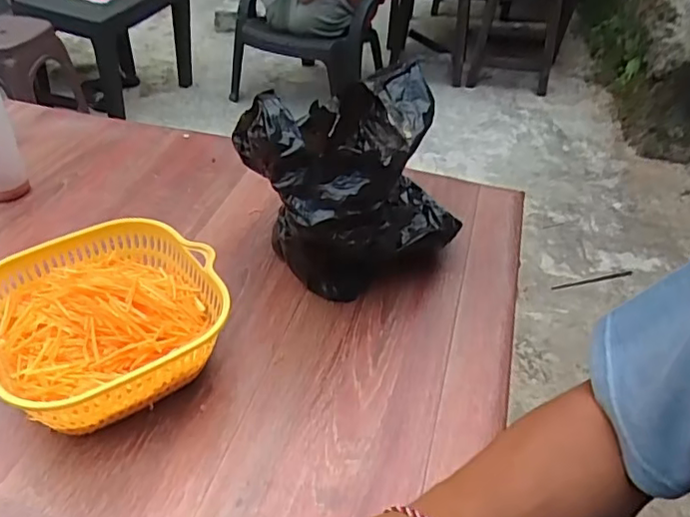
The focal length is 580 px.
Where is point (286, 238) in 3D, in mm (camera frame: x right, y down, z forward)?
(-50, -17, 481)

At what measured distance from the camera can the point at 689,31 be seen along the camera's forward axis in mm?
2234

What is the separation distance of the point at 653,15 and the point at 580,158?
2.078 ft

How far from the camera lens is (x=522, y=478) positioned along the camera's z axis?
13.16 inches

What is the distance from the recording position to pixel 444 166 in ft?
6.695

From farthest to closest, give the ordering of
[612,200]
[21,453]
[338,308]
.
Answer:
[612,200], [338,308], [21,453]

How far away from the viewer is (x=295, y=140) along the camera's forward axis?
1.320ft

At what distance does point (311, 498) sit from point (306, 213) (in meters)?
0.192

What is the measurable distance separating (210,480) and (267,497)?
0.039 m

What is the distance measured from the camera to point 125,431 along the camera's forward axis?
39.5 cm

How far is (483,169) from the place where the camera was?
2.119m

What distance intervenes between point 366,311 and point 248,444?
0.158 metres

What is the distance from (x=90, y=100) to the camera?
8.553ft

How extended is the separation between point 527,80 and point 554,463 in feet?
8.356

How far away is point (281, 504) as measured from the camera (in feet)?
1.206

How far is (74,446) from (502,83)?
102.99 inches

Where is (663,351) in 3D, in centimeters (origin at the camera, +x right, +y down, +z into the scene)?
(17.3, 5.1, 35.0)

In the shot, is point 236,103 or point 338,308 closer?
point 338,308

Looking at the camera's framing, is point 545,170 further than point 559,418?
Yes

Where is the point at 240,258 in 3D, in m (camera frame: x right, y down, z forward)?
(-0.103, -0.001, 0.555)

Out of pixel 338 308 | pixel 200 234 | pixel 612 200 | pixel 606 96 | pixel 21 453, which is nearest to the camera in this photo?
pixel 21 453

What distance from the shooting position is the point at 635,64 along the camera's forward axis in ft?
7.845

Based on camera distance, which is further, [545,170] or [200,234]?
[545,170]
